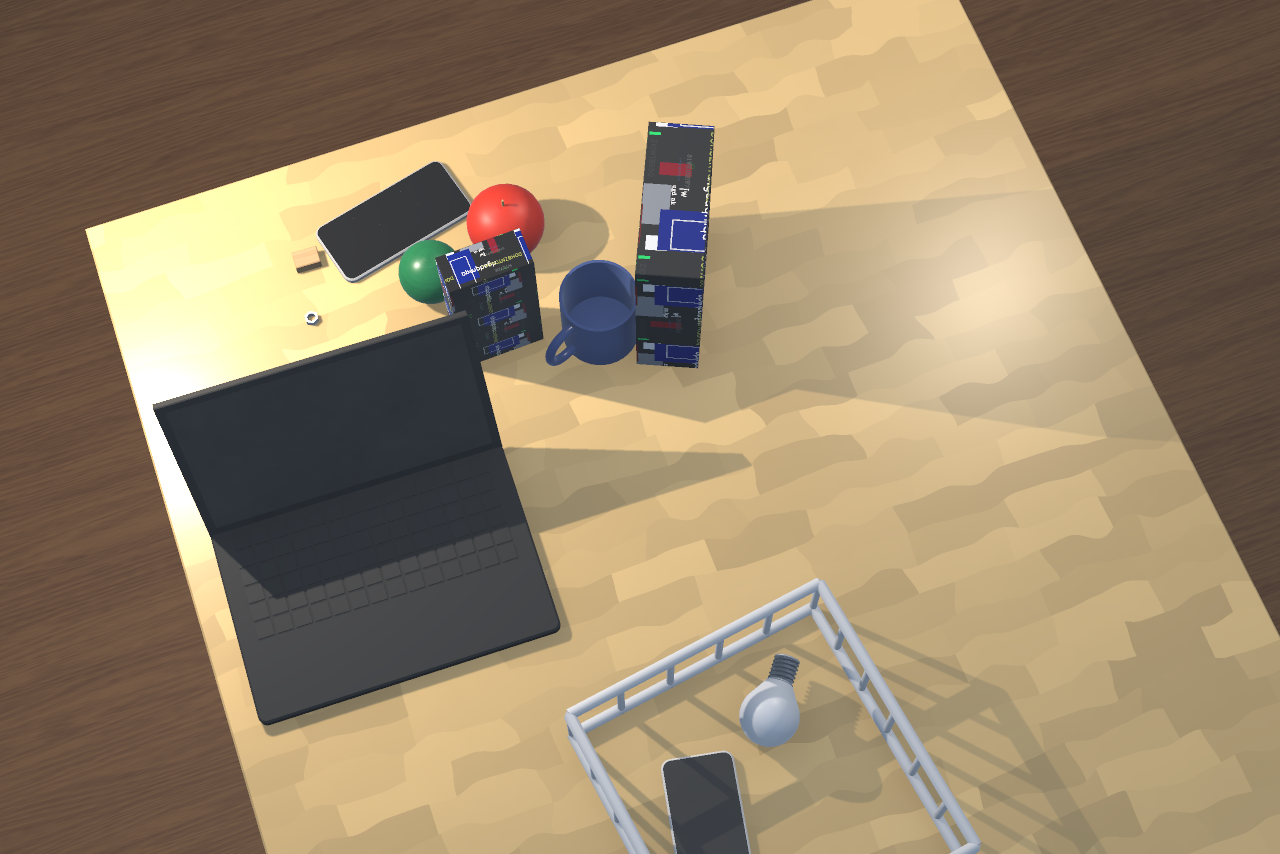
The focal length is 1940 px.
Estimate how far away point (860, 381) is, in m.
1.99
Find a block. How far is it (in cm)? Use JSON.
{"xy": [306, 259], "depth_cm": 203.4}
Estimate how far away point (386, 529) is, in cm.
192.2
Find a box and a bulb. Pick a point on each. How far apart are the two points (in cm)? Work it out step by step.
Box: at (673, 244), depth ≈ 181.8 cm
Bulb: at (772, 705), depth ≈ 180.9 cm
Offset in the image plane ≈ 44.1 cm
Depth offset = 181.8 − 180.9 = 0.9 cm
Distance = √(offset in the image plane² + depth offset²) = √(44.1² + 0.9²) = 44.1 cm
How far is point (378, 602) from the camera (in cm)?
189.5
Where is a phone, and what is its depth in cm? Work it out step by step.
Pixel: (393, 221)
Opposite edges: (331, 258), (457, 184)
Size in pixels = √((457 − 331)² + (258 − 184)²) = 146 px
True size ≈ 15.7 cm
Depth = focal length × true size / size in pixels = 1940 × 15.7 / 146 = 208.6 cm
